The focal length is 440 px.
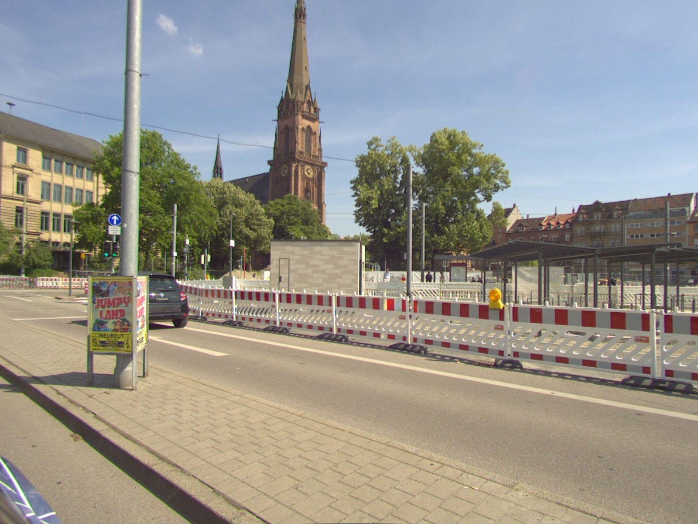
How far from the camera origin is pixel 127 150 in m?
5.08

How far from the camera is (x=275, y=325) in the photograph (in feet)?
39.4

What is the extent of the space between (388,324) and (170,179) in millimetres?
57205

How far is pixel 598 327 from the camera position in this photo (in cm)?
667

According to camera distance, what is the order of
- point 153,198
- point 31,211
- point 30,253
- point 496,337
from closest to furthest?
point 496,337 → point 30,253 → point 153,198 → point 31,211

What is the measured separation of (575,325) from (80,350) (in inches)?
324

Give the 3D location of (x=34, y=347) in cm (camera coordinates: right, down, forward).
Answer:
(-556, 147, 782)

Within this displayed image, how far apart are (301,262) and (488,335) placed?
29.4ft

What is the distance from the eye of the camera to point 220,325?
13.6m

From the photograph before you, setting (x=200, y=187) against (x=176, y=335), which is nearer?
(x=176, y=335)

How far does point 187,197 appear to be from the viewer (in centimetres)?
6049

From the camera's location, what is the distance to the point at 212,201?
6640cm

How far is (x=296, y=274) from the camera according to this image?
17912 mm

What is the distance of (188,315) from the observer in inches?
435

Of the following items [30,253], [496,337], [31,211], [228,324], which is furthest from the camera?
[31,211]

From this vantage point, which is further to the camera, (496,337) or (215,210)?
(215,210)

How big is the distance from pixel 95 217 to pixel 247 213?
2257 cm

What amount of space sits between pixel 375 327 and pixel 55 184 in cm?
7212

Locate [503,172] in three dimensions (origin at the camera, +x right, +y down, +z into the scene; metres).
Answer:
(19.62, -11.01, 54.81)

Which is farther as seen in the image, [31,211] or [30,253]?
[31,211]

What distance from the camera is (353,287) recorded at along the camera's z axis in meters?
17.6

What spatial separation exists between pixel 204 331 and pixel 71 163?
237ft

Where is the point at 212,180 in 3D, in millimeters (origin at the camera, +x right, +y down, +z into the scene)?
(-21855, -12775, 70399)
